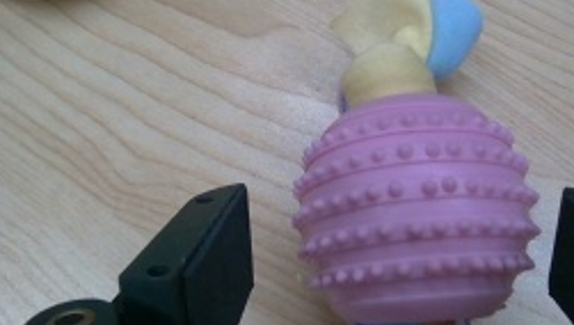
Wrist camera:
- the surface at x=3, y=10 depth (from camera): 19 cm
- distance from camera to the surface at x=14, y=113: 17 cm
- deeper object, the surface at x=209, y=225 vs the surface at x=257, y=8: the surface at x=257, y=8
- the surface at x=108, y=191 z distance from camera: 16 cm
